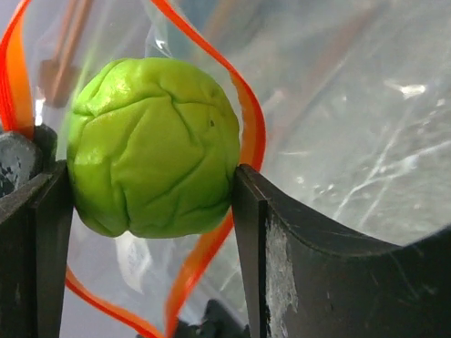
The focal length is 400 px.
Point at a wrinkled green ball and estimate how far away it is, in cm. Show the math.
Position in the image: (154, 125)
Endpoints: (149, 238), (157, 58)
Size in the image = √((157 - 149)² + (238 - 58)²) = 180 px
Actual size ≈ 6.0 cm
Depth = focal length · actual size / size in the image = 400 · 6.0 / 180 = 13.3 cm
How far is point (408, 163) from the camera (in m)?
0.376
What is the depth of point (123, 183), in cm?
12.2
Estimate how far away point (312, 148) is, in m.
0.485
